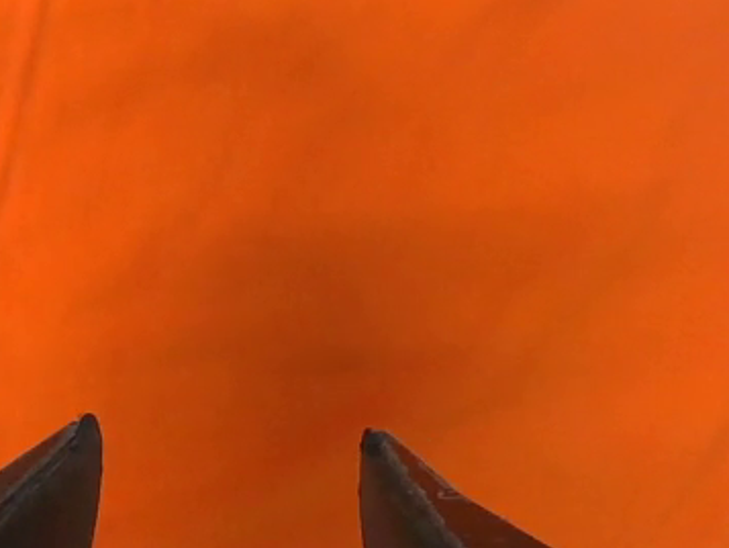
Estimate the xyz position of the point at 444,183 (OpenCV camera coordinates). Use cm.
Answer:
(2.5, -2.9, 26.7)

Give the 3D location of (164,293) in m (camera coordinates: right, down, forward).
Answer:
(-0.061, 0.006, 0.241)

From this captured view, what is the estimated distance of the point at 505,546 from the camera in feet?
0.297

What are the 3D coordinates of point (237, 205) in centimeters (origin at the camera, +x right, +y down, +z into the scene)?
(-3.9, -2.1, 24.7)

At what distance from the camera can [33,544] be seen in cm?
10.0

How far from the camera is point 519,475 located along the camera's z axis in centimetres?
27.6

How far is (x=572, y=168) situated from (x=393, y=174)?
0.206 feet

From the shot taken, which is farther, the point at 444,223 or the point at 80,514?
the point at 444,223

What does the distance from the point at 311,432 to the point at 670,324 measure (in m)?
0.133

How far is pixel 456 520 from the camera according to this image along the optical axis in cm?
9.8

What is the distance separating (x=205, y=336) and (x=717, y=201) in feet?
0.604

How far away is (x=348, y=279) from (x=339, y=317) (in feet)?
0.041

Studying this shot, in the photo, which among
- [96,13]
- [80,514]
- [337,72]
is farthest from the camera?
[337,72]

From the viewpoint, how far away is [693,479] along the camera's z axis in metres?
0.296

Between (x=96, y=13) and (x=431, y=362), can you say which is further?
(x=431, y=362)

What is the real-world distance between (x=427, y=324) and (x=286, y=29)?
102 mm

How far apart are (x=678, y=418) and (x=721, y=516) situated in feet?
0.137

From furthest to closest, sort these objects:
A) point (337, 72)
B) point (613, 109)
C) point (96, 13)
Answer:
point (613, 109) > point (337, 72) > point (96, 13)

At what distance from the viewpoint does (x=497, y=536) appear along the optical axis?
0.094 metres

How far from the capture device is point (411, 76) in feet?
0.864

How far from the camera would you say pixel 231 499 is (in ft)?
0.809

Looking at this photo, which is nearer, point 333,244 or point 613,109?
point 333,244

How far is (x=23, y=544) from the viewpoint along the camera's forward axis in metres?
0.096
